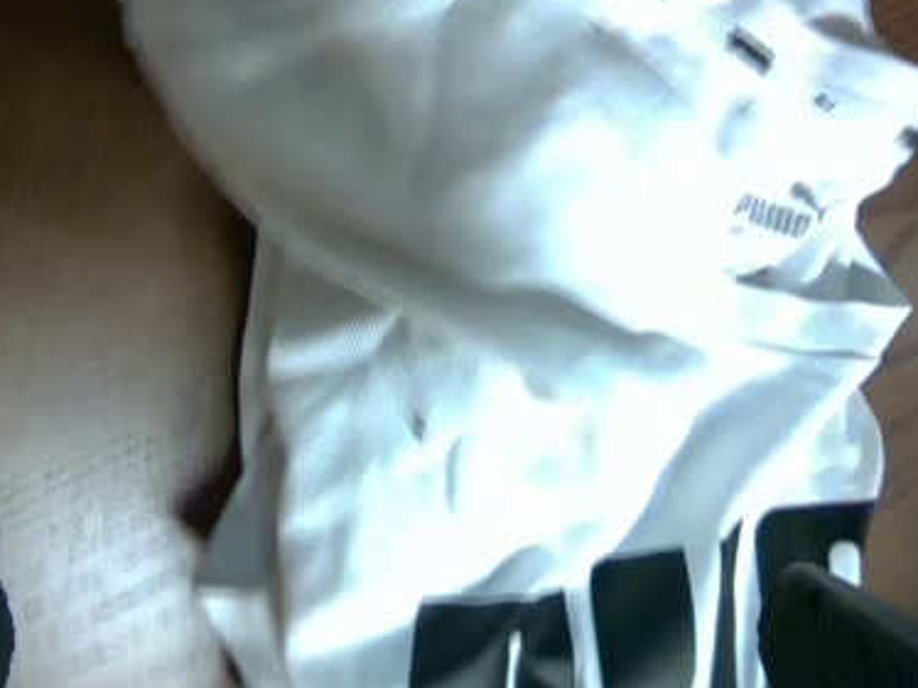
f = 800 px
how far till the fingertips are even with the white cloth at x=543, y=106
79 millimeters

How far must I translate sideways so my jaws align with the white cloth?
Right by 29 millimeters

need the TCP aimed at the white cloth, camera frame up or down?
Up

